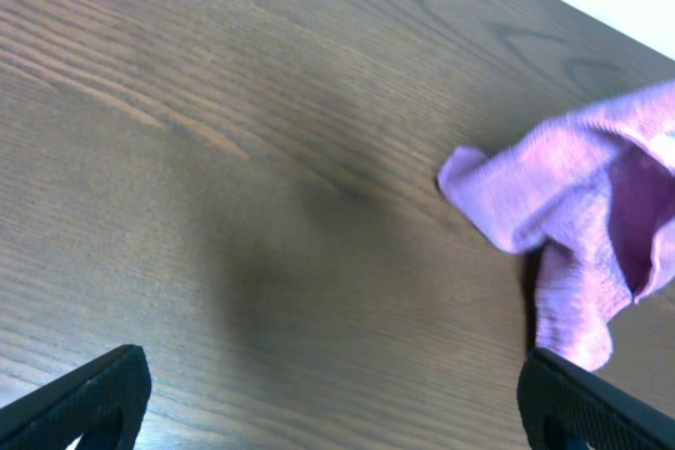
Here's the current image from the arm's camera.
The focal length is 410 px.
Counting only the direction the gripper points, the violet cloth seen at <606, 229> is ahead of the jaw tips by 0.219 meters.
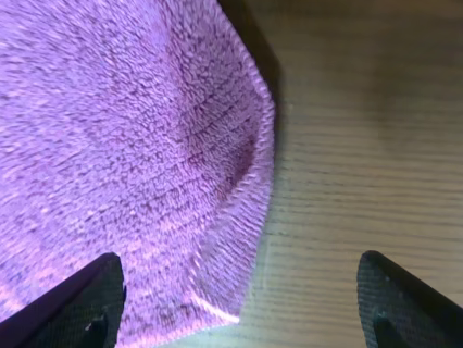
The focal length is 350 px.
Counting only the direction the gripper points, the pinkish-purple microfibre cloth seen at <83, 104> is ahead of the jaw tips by 0.048 meters.
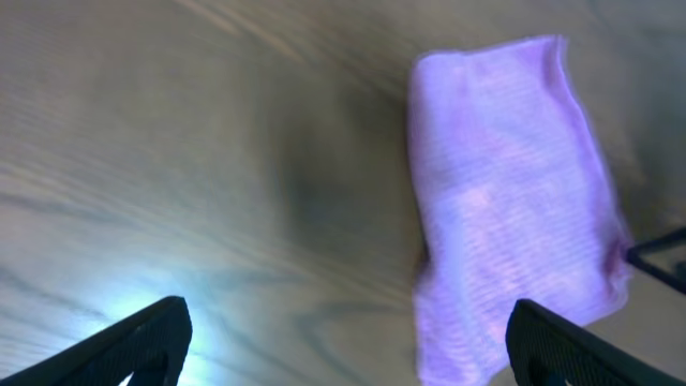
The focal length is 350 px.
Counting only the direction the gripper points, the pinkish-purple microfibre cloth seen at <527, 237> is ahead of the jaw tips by 0.230 meters.
